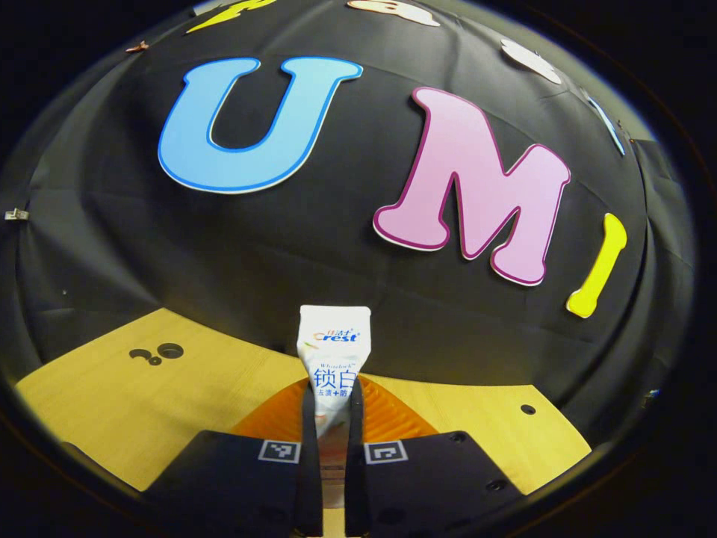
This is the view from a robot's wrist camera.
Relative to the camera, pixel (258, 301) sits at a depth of 37.6 cm.
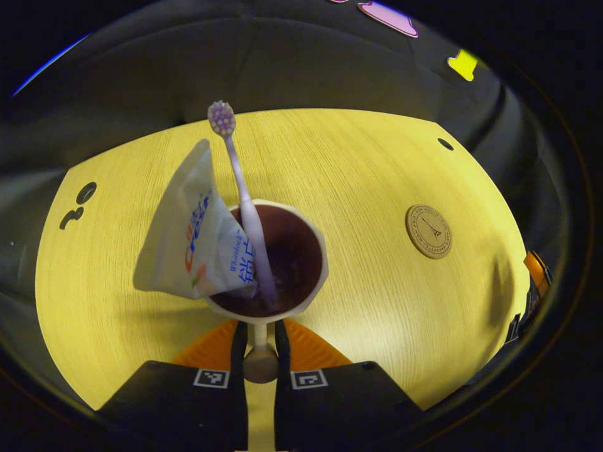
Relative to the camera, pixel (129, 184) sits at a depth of 20.5 cm.
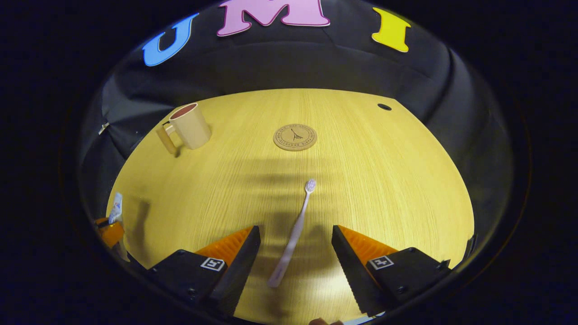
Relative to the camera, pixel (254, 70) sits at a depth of 41.8 cm.
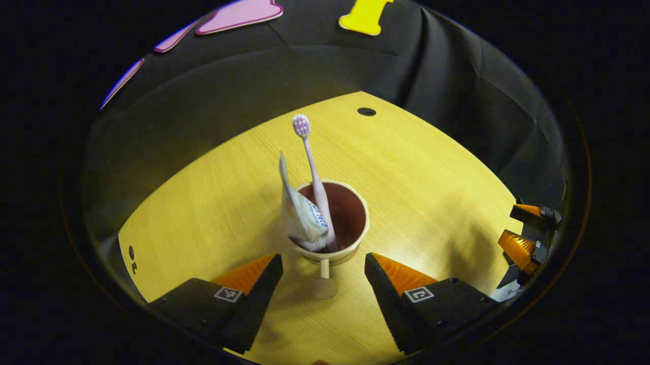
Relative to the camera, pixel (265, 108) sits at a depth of 29.6 cm.
